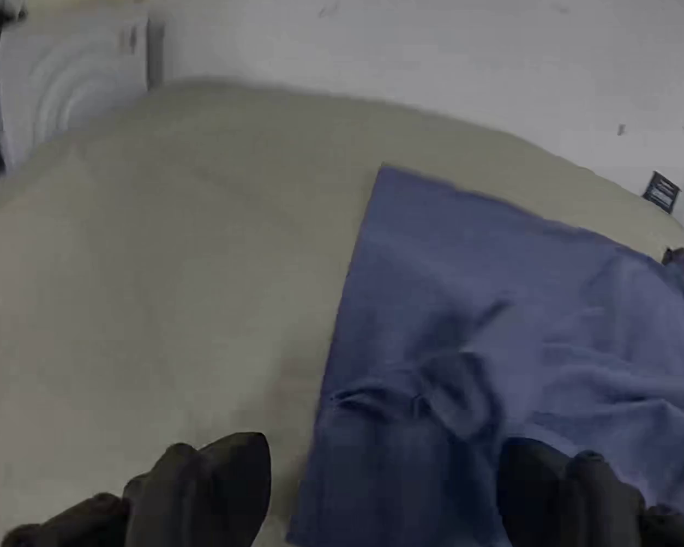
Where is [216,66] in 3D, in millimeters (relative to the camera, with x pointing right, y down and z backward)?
(-440, -697, -853)

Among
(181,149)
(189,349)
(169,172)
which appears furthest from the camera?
(181,149)

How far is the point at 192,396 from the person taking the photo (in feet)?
0.40

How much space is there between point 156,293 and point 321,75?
2.962ft

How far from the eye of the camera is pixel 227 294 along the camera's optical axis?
167mm

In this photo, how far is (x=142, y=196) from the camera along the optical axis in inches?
9.81

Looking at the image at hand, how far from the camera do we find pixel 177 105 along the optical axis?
0.59m

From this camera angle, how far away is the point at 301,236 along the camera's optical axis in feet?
0.70

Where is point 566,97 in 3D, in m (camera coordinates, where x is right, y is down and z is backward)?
(0.642, -0.559, -0.672)

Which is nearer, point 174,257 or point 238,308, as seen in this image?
point 238,308

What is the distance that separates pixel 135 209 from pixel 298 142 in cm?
22.2

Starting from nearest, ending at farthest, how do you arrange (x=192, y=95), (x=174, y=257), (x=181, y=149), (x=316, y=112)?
(x=174, y=257), (x=181, y=149), (x=316, y=112), (x=192, y=95)

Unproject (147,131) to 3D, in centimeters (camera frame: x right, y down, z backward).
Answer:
(-32.7, -24.0, -42.2)

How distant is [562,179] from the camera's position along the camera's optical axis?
504 mm

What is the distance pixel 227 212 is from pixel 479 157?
418 millimetres

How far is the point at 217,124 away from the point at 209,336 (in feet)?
1.37

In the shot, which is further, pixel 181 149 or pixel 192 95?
pixel 192 95

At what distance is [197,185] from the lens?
26.7cm

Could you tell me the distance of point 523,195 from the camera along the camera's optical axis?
0.35 metres

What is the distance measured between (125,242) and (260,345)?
0.475ft

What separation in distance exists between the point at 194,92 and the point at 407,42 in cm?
60.2

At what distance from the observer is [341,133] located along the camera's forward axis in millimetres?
438

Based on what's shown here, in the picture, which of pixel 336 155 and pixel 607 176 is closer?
pixel 336 155
